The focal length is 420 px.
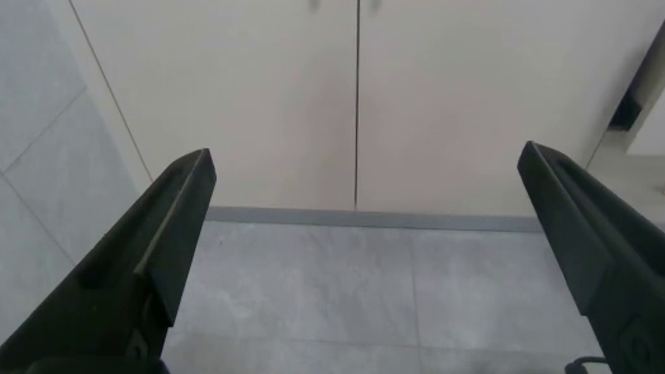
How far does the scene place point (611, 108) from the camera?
663 mm

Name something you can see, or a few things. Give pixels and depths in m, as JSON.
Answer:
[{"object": "pale double-door cabinet", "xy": [251, 72], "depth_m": 0.663}, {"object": "grey tiled floor", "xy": [313, 301], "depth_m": 0.883}]

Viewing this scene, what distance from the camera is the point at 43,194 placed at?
613 millimetres

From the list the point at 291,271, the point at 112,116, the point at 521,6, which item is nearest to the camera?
the point at 521,6

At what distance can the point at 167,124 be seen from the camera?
29.28 inches

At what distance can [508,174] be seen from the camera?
0.784 m

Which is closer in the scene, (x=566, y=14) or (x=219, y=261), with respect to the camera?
(x=566, y=14)

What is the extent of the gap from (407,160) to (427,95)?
0.145 meters

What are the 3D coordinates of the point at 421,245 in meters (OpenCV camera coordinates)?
(0.207, 0.136, 0.967)

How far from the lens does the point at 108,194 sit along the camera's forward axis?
765mm

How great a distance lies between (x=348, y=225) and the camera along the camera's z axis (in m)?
1.006

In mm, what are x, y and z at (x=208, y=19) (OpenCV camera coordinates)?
(-182, -245, 604)

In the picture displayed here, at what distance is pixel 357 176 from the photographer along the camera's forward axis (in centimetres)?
81.9

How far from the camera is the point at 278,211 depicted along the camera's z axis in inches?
37.97

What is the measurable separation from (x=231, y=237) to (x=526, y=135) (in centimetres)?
67.8

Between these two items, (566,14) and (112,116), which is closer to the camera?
(566,14)

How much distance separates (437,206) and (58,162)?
2.250 ft

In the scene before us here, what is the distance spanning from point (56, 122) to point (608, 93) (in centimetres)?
86.1
